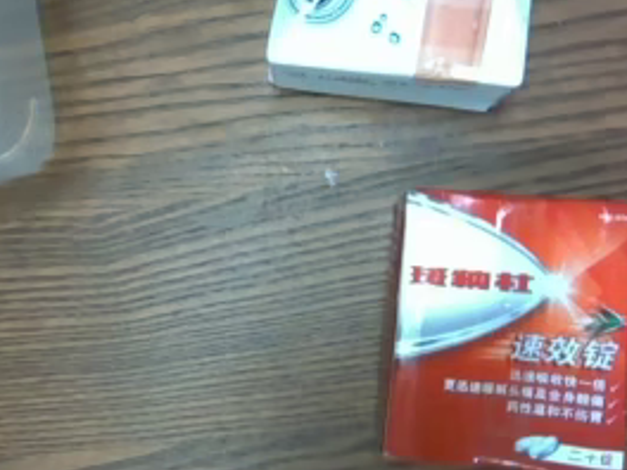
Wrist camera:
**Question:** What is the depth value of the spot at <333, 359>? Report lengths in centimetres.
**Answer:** 28.5

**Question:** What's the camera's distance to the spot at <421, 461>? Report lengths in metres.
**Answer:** 0.256

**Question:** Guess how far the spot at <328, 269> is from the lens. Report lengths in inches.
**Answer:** 11.3

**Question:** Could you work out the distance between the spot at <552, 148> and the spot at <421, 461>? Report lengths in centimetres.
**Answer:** 11.6

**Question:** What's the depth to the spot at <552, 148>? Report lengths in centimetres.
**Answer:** 28.8

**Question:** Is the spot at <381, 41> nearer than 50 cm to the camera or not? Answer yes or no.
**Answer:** yes

